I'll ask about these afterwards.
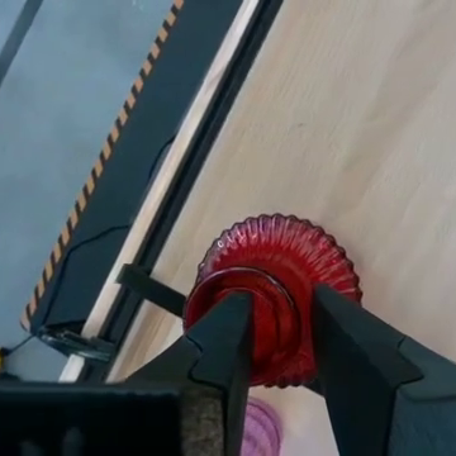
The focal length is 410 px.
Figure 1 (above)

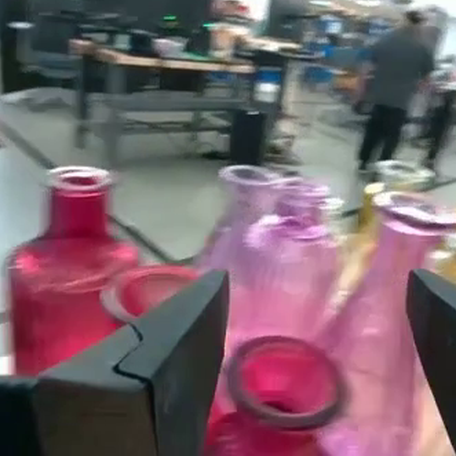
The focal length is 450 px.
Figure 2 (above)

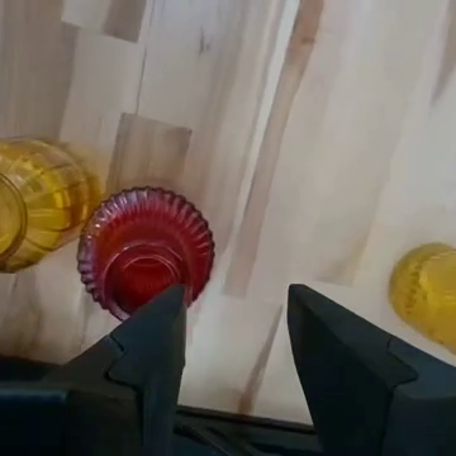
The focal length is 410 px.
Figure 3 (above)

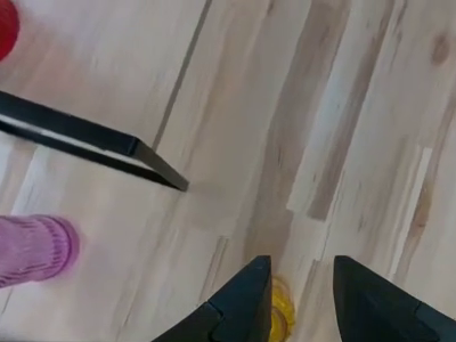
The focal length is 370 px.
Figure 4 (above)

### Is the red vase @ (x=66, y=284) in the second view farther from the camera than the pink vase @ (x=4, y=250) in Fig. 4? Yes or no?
No

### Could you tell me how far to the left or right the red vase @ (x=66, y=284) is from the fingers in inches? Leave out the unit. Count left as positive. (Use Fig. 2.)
+4.0

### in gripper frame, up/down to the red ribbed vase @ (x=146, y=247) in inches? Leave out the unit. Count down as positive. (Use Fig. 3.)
-0.1

